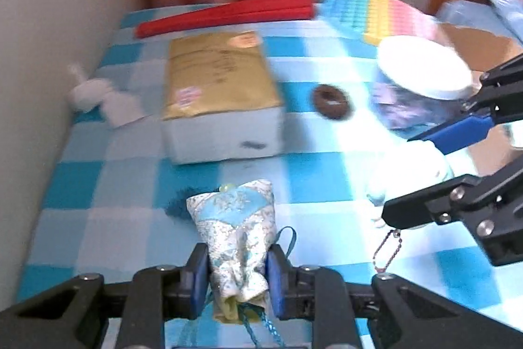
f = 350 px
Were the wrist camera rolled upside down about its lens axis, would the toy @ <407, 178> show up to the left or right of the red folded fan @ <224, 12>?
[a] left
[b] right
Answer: [a]
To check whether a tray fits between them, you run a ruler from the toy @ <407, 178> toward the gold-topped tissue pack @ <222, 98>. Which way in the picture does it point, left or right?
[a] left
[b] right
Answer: [a]
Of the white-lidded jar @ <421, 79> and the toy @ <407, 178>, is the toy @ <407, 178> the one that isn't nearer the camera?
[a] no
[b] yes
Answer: [a]
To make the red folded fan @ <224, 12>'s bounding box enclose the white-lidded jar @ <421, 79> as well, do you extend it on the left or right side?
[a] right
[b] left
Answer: [a]
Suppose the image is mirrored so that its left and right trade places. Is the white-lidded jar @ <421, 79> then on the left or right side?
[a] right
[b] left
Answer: [b]
